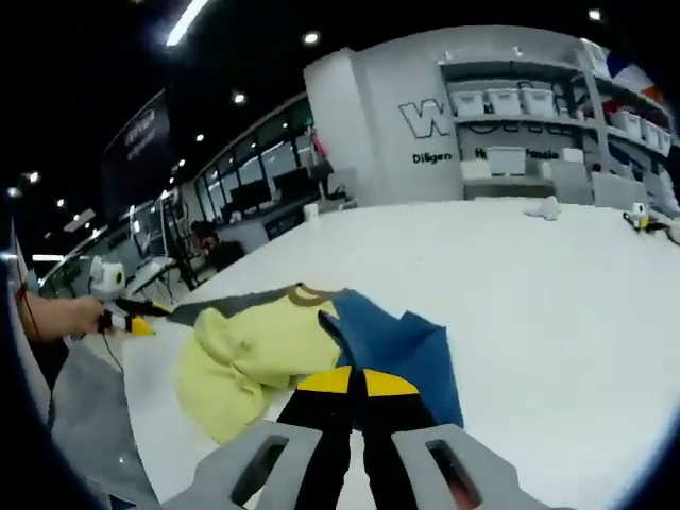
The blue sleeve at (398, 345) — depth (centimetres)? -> 26.3 cm
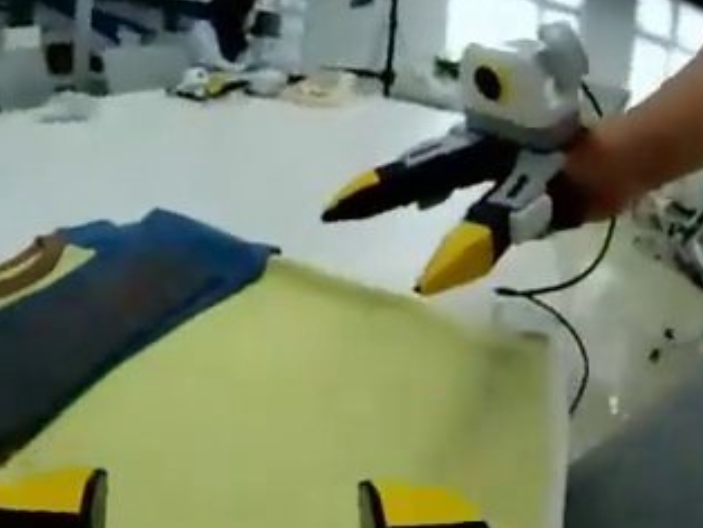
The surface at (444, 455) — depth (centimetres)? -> 24.5 cm
